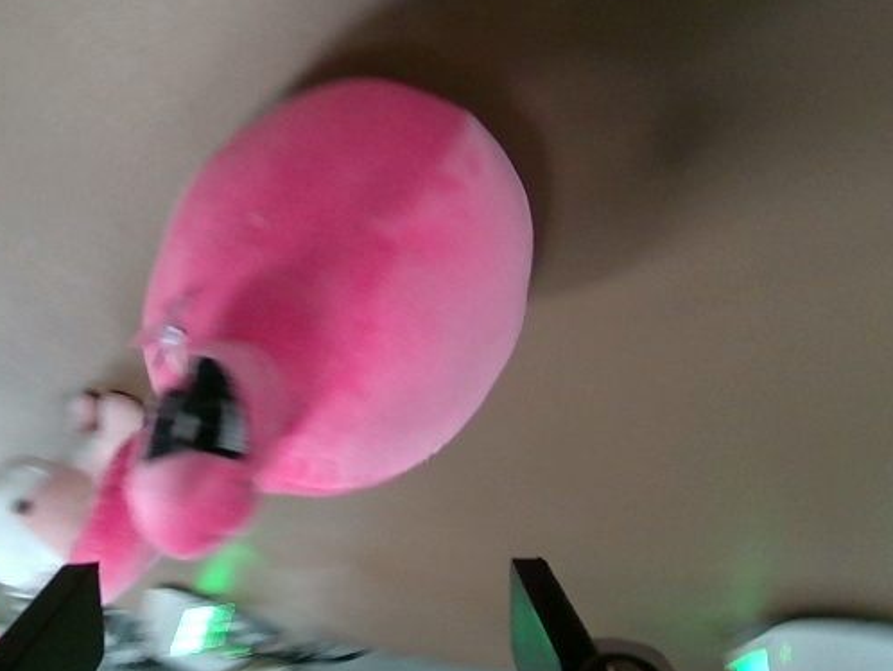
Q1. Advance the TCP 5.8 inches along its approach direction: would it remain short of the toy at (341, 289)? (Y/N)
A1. N

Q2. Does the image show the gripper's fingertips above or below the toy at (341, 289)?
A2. below

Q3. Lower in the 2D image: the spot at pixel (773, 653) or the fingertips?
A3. the spot at pixel (773, 653)

